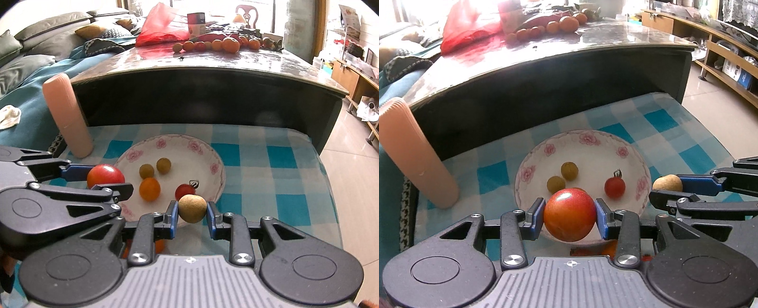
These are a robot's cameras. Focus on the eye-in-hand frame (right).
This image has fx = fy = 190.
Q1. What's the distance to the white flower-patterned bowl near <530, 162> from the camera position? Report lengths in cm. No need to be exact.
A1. 29 cm

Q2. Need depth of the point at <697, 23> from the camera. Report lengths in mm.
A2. 906 mm

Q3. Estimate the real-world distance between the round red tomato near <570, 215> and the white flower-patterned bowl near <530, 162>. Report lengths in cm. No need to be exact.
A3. 17 cm

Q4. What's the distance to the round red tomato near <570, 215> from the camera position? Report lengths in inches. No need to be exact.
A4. 5 in

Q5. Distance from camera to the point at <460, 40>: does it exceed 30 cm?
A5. Yes

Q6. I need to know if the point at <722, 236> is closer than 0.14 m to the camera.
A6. Yes

